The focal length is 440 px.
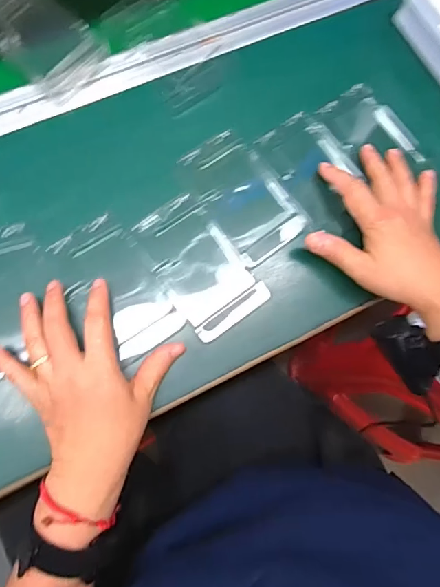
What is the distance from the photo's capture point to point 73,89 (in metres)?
0.42

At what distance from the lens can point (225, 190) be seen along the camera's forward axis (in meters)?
0.42

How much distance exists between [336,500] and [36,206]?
339 millimetres

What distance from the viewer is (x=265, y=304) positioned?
410 mm

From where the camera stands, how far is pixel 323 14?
458mm

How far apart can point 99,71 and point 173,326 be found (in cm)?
26.6

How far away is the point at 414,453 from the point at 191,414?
28.08 inches

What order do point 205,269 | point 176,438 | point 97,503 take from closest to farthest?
point 97,503
point 205,269
point 176,438

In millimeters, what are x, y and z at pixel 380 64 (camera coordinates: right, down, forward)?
(186, -269, 507)

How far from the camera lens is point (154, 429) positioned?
51.0 centimetres

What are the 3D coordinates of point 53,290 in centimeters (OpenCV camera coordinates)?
(-13.9, -0.4, 35.6)

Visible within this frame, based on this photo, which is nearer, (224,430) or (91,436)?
(91,436)

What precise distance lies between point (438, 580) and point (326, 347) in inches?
32.50

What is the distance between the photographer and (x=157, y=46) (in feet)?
1.42

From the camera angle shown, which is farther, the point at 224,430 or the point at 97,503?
the point at 224,430

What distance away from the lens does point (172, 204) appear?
404 millimetres

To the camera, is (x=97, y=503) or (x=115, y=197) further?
(x=115, y=197)

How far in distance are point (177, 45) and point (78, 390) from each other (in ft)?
1.15

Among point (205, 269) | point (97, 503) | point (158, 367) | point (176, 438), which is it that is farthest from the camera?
point (176, 438)

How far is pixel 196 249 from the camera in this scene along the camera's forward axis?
407 millimetres

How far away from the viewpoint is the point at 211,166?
16.51 inches

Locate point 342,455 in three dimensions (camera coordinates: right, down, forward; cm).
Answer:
(12.8, 17.1, 48.8)

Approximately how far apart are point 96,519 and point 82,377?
0.10 meters
